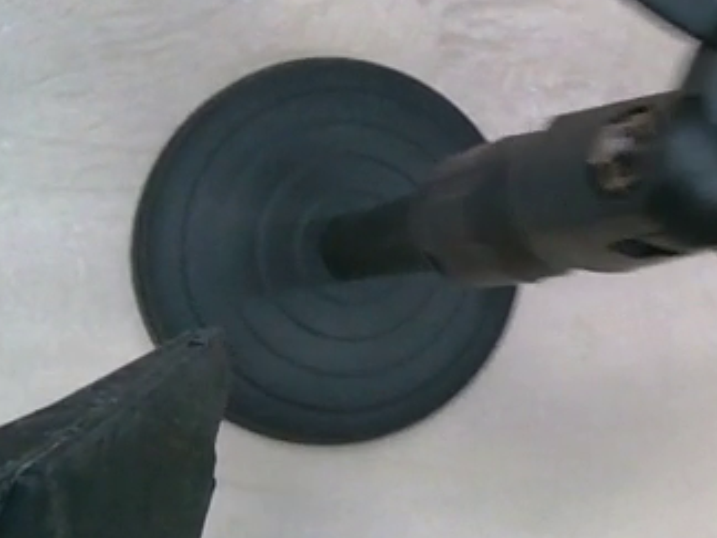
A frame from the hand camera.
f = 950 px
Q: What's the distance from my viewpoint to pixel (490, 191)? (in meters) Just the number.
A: 0.139
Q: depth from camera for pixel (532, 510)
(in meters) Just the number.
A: 0.295
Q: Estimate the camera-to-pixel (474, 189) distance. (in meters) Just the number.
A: 0.145
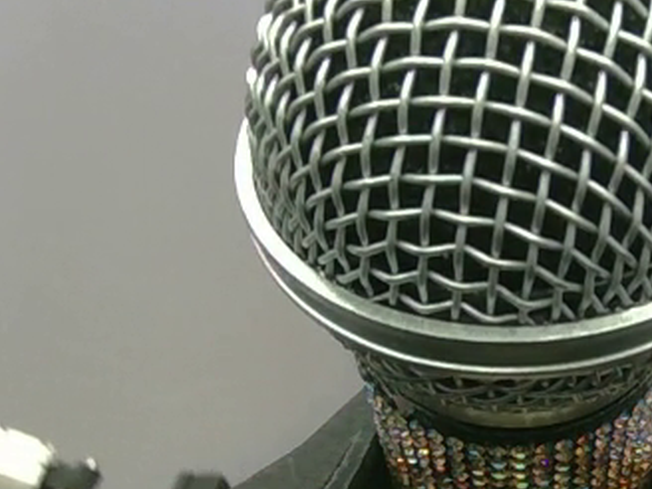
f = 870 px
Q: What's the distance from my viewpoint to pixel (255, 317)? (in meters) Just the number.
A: 0.863
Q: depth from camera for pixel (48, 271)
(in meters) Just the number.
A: 0.720
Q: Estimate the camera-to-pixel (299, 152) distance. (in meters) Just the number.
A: 0.077
